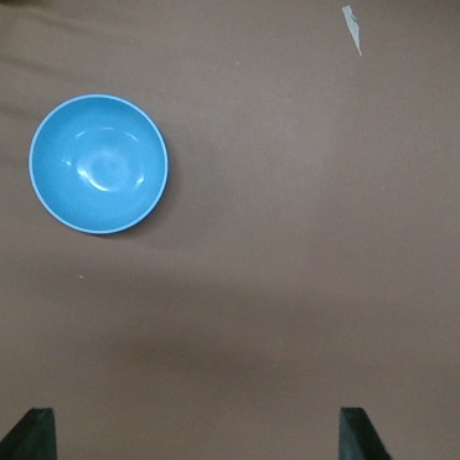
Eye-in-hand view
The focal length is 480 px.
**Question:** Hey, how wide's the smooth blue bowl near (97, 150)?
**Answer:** 13.3 centimetres

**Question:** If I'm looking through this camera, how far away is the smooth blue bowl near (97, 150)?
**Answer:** 49.9 centimetres

